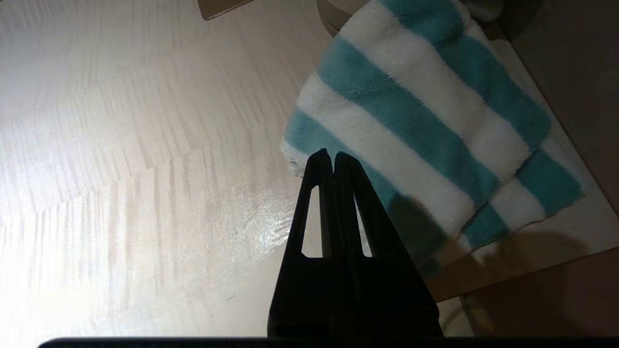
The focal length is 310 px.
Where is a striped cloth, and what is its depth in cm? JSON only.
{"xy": [413, 103], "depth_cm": 22.1}
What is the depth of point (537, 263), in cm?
23.6
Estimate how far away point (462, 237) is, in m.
0.22
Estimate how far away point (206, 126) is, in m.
0.32
